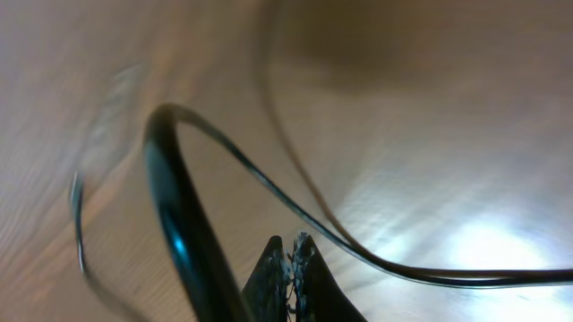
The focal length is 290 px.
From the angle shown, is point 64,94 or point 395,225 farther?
point 64,94

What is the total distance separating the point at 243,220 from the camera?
8.15 inches

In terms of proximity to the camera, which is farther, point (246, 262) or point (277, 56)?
point (246, 262)

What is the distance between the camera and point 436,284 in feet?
0.549

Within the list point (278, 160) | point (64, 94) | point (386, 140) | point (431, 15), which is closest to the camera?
point (431, 15)

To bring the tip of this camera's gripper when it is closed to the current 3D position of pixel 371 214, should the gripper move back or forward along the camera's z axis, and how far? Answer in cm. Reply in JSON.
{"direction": "forward", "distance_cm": 7.6}

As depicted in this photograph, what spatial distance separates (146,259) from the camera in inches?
10.22

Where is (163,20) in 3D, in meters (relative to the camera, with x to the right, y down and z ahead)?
(-0.078, -0.091, 0.188)

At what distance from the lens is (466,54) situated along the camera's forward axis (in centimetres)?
13.3

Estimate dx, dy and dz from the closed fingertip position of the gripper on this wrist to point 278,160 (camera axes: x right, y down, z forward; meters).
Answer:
(-0.003, -0.034, 0.089)

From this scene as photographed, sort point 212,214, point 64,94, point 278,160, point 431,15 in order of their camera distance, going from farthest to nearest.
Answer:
point 64,94 → point 212,214 → point 278,160 → point 431,15

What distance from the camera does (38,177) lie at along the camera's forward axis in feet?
0.950

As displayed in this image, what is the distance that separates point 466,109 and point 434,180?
0.126 ft

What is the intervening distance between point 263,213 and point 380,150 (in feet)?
0.290

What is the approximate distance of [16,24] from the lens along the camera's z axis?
24.1cm

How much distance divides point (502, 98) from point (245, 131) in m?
0.137

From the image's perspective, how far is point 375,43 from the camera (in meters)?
0.146

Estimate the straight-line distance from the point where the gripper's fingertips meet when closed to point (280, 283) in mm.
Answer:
25

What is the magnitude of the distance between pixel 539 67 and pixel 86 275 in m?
0.402

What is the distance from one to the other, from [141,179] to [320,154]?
150 millimetres

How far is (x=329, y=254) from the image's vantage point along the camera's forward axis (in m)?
0.189

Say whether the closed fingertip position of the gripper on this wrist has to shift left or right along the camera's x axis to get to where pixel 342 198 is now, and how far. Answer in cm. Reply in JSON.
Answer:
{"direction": "right", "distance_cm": 3.5}

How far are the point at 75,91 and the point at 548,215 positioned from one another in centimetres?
32.4

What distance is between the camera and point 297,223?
0.626 feet

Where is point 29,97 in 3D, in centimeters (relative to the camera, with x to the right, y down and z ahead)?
(-23.1, -5.6, 26.1)

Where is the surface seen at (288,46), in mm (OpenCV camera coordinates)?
(3, -64, 162)

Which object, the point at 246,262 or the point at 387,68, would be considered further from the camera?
the point at 246,262
